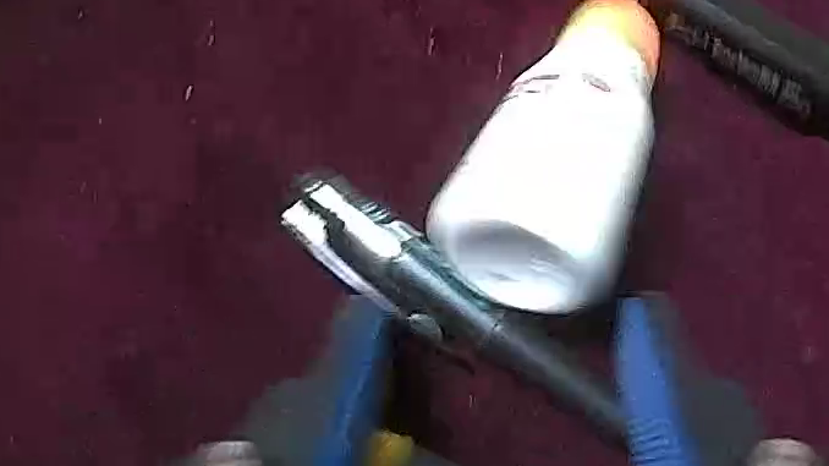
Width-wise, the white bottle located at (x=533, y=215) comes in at 2.8 cm.
